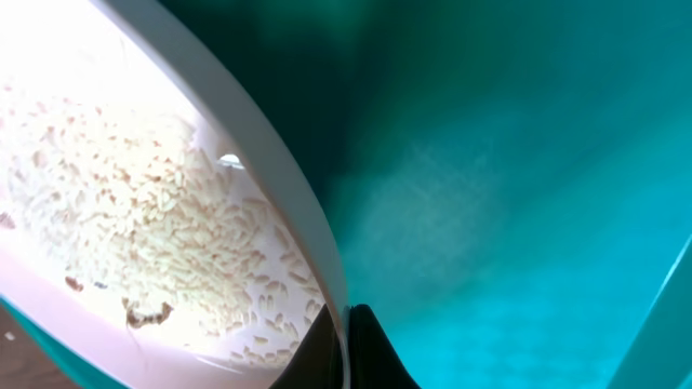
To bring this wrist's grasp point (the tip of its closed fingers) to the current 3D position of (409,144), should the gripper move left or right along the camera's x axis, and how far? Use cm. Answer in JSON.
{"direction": "right", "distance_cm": 2.0}

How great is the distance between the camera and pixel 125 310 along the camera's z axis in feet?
0.478

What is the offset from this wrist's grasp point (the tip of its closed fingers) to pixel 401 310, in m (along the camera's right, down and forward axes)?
(0.024, 0.015, 0.055)

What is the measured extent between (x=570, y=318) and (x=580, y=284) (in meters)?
0.018

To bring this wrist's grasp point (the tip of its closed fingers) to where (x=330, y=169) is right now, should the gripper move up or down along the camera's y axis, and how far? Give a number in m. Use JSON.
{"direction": "up", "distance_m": 0.043}

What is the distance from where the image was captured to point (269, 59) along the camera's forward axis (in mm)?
102

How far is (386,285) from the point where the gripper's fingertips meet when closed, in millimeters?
51

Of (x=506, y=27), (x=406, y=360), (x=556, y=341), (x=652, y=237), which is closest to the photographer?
(x=506, y=27)

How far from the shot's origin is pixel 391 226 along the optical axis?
0.127 meters

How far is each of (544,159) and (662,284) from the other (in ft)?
0.222

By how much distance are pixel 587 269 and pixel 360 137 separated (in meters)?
0.093

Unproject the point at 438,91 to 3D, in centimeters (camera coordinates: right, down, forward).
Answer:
(2.6, -2.9, 9.9)

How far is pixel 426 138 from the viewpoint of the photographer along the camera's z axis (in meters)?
0.107

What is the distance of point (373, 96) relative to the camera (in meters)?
0.102

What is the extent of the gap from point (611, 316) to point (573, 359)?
2.9 centimetres

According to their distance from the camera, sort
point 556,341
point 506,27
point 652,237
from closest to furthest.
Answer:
1. point 506,27
2. point 652,237
3. point 556,341

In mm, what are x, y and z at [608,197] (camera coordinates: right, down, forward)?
(81, 0, 107)

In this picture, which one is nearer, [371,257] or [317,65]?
[317,65]

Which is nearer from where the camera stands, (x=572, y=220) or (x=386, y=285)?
(x=572, y=220)

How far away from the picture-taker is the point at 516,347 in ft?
0.492

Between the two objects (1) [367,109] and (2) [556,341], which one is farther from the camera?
(2) [556,341]

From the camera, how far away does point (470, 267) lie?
0.430 ft

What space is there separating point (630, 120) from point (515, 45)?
0.128 feet

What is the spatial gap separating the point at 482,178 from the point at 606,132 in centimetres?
3.5

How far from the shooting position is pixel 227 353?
0.465 feet

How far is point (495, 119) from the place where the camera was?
0.329 ft

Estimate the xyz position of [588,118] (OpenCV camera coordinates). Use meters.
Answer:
(0.067, -0.021, 0.096)
